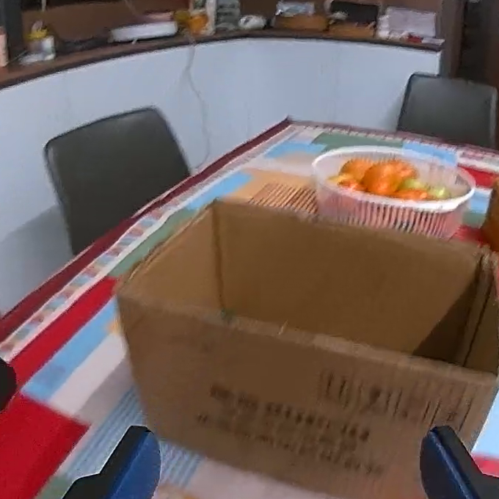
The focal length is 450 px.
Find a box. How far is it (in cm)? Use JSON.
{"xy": [297, 348], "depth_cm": 23.3}
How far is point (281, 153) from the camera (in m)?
0.990
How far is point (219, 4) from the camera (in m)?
2.066
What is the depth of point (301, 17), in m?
1.835
